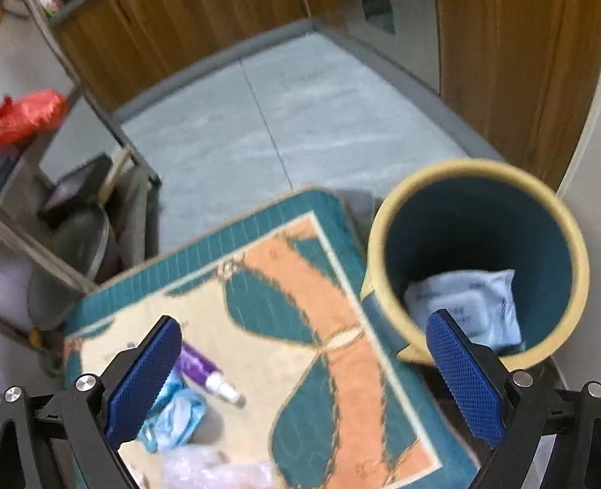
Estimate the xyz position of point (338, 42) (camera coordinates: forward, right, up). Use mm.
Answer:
(1132, 164, 892)

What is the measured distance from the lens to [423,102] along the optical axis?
747 mm

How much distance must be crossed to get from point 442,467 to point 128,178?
39.42 inches

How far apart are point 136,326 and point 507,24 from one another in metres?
0.742

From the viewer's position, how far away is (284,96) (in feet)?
3.375

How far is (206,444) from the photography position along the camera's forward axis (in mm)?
276

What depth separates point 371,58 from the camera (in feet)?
3.023

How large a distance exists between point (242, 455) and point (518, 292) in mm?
426

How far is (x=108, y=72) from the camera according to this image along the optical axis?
1166 millimetres

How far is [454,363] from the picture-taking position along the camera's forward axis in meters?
0.084

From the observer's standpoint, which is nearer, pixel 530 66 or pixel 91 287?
pixel 530 66

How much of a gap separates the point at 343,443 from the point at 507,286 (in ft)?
0.948

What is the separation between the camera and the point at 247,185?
819mm

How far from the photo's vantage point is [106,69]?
45.19 inches

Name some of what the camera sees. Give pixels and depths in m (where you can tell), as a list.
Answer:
- bin (478, 261): 0.431 m
- tube (200, 365): 0.306 m
- patterned mat (304, 330): 0.320 m
- steel rack (50, 26)
- pale wipes packet (468, 305): 0.377 m
- wrappers (176, 414): 0.257 m

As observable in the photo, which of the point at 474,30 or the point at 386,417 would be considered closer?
the point at 386,417

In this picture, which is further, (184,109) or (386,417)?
(184,109)

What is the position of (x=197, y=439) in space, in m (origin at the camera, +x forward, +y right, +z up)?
(0.281, -0.117, -0.222)
